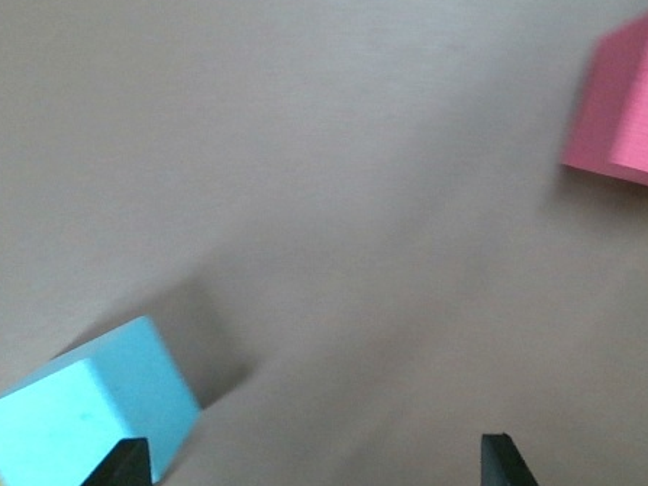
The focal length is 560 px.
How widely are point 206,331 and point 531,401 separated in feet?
0.55

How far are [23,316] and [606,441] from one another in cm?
30.3

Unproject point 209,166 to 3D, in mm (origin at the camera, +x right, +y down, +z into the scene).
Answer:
(-55, -37, 272)

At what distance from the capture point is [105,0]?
26.3 cm

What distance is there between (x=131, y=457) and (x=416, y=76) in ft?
0.65

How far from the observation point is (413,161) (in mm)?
264

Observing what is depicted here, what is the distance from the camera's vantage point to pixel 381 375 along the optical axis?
28.1cm

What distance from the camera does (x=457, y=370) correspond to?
0.912ft

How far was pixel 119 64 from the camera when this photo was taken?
26.7 cm

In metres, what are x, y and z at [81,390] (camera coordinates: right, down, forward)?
(-0.096, 0.059, 0.228)

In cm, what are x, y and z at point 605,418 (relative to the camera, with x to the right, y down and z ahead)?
(14.3, 8.9, 27.7)

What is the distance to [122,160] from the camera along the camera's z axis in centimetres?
27.4

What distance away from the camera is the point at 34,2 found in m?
0.27

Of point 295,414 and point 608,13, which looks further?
point 295,414

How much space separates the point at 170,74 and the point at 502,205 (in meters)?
0.17

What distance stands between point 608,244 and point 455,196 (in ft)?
0.26

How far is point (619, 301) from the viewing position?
267mm

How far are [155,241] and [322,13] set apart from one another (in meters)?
0.14

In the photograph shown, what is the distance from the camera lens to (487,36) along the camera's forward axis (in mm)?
253

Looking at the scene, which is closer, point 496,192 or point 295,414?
point 496,192
